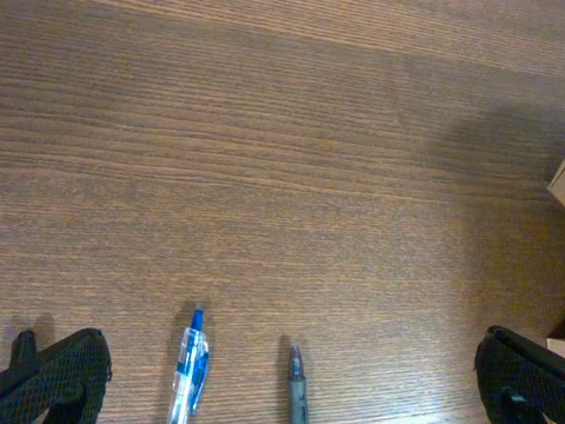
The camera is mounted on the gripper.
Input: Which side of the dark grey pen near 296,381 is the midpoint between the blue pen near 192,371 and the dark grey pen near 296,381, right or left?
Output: Left.
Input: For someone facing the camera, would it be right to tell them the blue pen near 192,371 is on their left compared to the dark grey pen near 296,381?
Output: No.
